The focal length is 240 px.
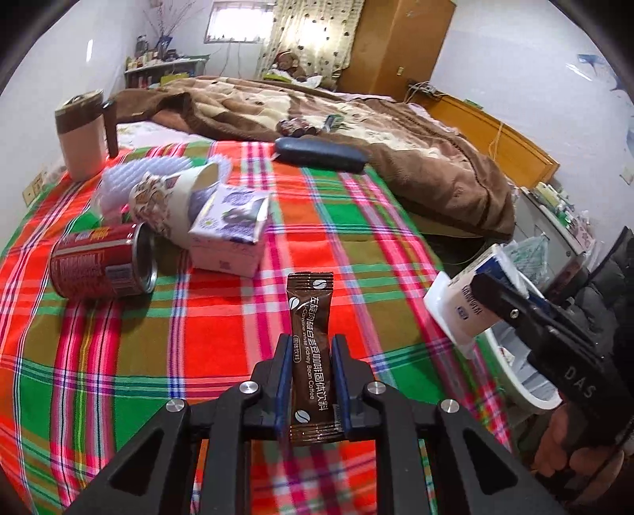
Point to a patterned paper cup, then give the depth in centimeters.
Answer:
(170, 202), 15.2 centimeters

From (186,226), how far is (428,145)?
120.1cm

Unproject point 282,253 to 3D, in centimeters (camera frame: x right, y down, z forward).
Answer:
(-2.7, -2.1, 20.7)

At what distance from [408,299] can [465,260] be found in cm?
101.1

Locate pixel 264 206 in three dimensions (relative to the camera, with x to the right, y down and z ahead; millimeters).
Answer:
(-39, -58, 186)

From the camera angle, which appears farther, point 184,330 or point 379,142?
point 379,142

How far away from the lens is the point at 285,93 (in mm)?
951

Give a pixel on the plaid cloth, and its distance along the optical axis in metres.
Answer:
(222, 337), 0.148 metres

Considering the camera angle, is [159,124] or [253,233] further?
[159,124]

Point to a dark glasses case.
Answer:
(321, 155)

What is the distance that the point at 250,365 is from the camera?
141mm

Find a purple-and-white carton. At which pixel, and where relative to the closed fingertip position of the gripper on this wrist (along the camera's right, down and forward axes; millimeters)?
(232, 234), offset (-55, -65, 25)

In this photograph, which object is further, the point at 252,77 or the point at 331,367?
the point at 252,77

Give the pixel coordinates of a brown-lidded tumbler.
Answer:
[83,135]

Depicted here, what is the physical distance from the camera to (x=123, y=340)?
0.12 m

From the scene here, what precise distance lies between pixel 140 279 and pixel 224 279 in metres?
0.07

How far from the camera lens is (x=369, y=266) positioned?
0.22 metres

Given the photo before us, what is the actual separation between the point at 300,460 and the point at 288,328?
0.09m

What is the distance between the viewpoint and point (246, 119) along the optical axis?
22.69 inches

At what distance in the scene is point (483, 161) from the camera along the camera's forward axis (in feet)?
2.83

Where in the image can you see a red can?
(101,266)

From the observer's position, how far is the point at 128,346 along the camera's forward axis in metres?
0.12

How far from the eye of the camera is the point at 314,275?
14.0 centimetres
